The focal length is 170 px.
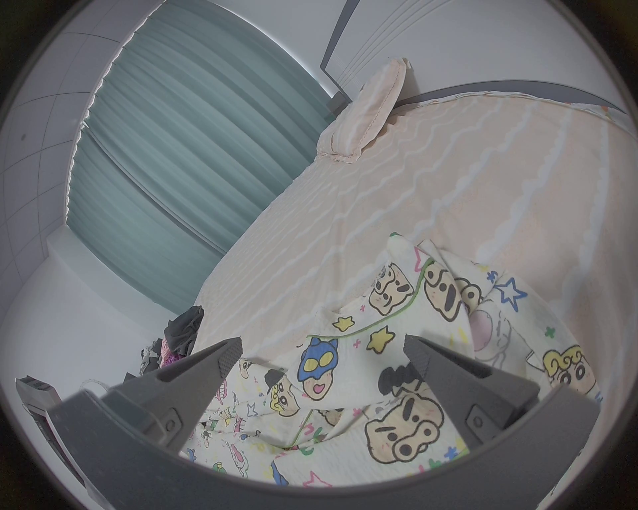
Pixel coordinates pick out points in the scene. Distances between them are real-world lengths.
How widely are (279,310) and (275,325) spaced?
0.029m

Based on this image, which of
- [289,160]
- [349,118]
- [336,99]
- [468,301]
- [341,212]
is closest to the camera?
[468,301]

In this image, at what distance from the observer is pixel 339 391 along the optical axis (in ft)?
0.361

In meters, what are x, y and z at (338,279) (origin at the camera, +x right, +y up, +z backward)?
(0.025, -0.031, -0.222)

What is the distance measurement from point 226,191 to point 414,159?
153.4cm

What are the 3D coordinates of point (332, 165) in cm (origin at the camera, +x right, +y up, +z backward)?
(5.1, 34.3, -61.2)

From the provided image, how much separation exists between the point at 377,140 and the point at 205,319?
954mm

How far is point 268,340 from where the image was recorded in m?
0.251

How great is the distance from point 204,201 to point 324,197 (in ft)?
4.722

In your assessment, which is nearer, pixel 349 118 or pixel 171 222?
pixel 349 118

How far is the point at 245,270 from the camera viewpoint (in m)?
0.604

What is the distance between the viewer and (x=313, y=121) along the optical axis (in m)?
1.195

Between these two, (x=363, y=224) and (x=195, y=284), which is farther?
(x=195, y=284)

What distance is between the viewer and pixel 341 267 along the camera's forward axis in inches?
9.11

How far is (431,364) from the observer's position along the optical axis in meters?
0.062

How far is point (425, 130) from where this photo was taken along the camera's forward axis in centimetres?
28.8

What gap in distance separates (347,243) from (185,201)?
5.717 feet

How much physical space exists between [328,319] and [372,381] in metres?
0.083

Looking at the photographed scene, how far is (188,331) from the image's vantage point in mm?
622

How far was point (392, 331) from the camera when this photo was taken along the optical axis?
0.384 feet

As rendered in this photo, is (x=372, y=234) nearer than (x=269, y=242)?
Yes

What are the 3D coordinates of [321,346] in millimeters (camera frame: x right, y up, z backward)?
(3, -85, -150)

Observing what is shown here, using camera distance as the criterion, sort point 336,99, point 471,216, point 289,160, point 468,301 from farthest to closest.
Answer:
point 289,160 → point 336,99 → point 471,216 → point 468,301
